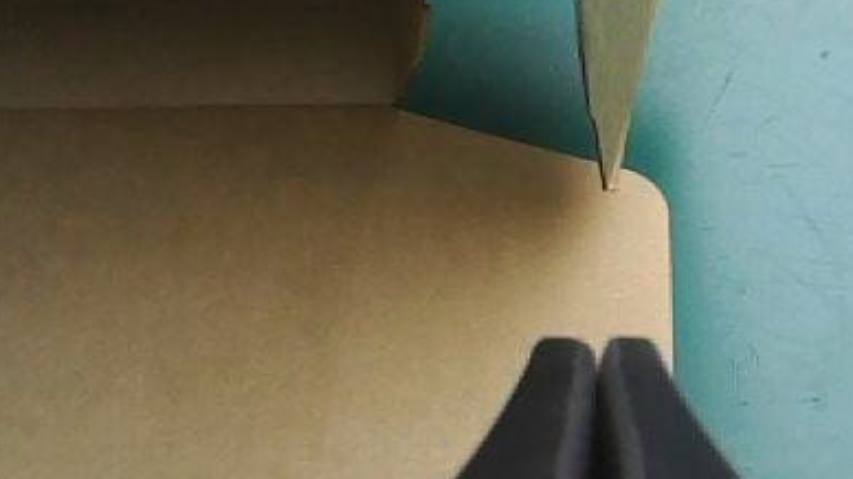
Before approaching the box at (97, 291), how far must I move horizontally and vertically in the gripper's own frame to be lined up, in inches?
Left: 5.9 in / down: 3.6 in.

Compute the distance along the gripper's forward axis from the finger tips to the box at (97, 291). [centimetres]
19.3 cm.

